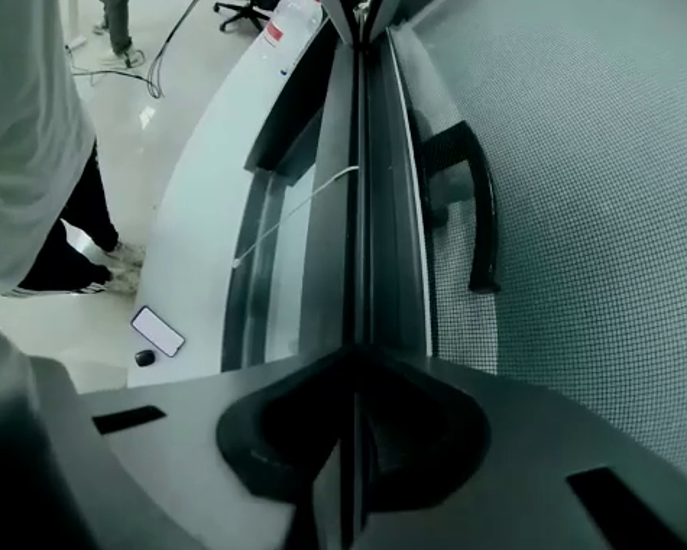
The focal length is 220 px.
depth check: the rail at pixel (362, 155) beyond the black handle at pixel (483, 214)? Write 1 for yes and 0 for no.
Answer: 1
